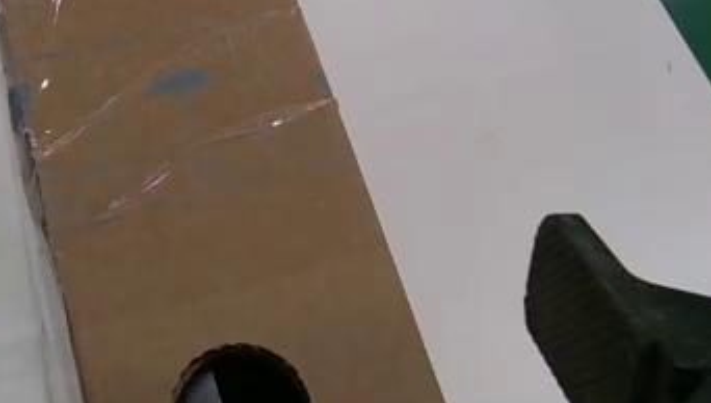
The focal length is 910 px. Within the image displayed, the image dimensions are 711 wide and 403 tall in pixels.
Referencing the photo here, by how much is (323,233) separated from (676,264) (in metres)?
0.335

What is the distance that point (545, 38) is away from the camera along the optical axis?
1.547ft

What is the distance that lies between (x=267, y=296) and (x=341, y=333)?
0.012m

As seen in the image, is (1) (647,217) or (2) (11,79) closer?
(2) (11,79)

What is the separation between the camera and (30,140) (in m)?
0.133

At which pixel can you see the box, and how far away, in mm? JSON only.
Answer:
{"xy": [227, 275], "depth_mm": 132}

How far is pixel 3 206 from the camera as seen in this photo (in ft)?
1.219

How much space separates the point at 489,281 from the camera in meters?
0.413

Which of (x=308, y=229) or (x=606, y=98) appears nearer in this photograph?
(x=308, y=229)

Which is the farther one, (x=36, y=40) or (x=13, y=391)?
(x=13, y=391)

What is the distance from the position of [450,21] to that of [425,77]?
3.6cm

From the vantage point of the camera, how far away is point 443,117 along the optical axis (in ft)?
1.447

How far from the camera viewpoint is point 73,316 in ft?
0.408

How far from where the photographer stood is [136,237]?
5.15 inches

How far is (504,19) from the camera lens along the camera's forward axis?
0.471 metres

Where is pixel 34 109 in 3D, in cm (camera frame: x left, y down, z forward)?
(5.0, -1.4, 13.6)

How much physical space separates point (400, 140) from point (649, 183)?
0.389 ft

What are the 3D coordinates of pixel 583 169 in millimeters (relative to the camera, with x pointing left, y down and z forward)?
(-103, -15, 447)
